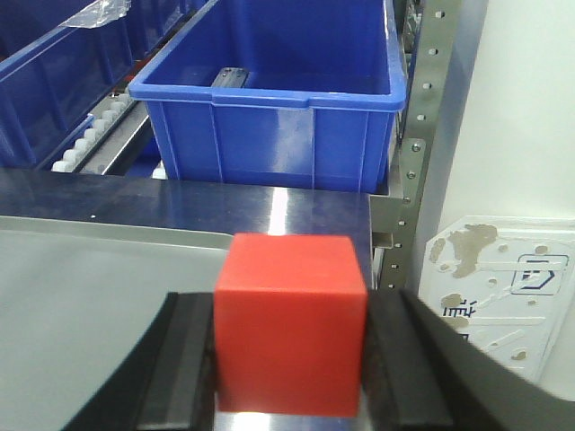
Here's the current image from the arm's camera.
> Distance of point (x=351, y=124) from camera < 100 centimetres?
Yes
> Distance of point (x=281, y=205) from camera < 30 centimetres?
No
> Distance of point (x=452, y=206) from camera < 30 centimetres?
No
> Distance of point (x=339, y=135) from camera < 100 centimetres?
Yes
